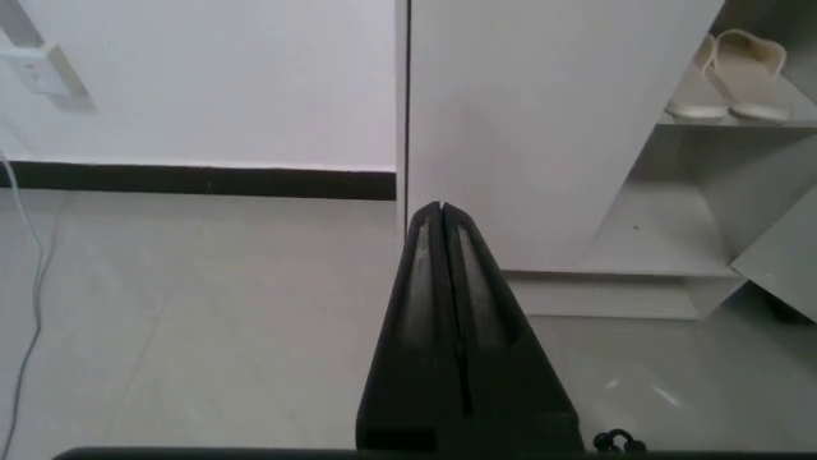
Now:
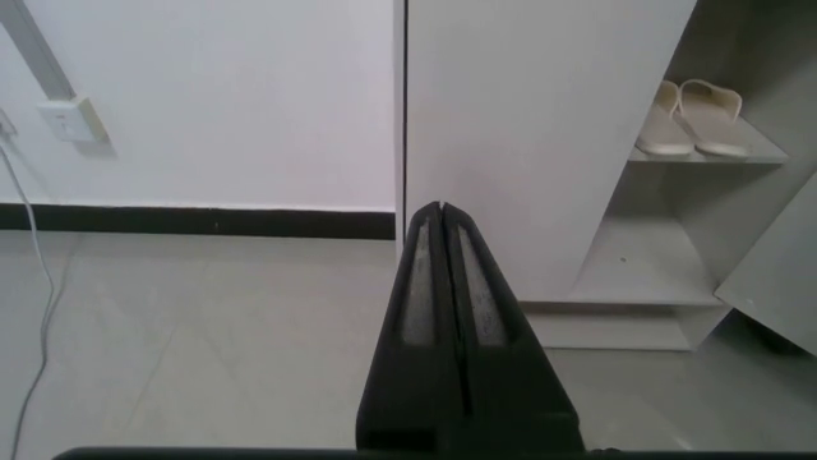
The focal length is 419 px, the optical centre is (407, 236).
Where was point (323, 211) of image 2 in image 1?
[320, 170]
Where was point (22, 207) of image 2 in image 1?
[1, 164]
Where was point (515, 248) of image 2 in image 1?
[523, 218]
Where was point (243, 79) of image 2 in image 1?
[228, 25]
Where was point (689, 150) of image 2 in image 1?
[723, 113]
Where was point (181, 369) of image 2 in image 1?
[178, 335]
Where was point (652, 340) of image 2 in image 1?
[660, 309]
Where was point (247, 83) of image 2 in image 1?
[232, 30]
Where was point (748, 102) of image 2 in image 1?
[793, 58]
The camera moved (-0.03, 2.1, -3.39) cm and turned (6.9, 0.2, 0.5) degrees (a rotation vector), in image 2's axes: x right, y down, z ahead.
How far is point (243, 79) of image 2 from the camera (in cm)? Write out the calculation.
In image 1: (228, 25)
Lens distortion: small
Corrected for the turn = (228, 25) rotated by (-6.9, -0.2, -0.5) degrees = (234, 86)
Disparity in x = 234 - 243 = -9 px, too small to triangulate
Depth by eye: about 62.6 cm
